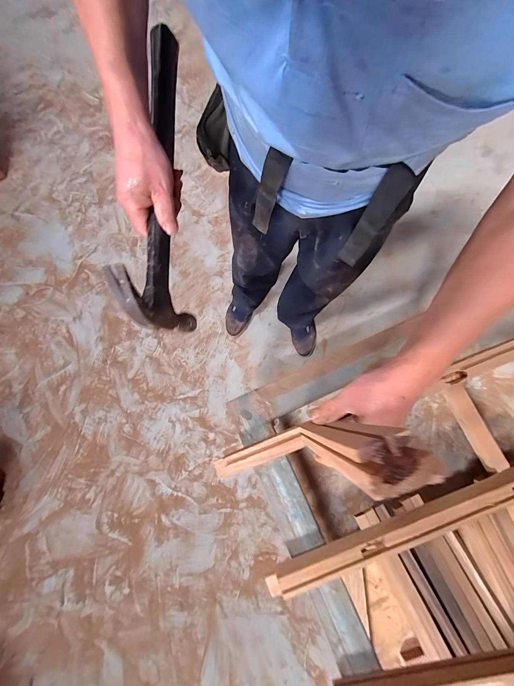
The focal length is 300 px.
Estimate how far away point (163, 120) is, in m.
0.361
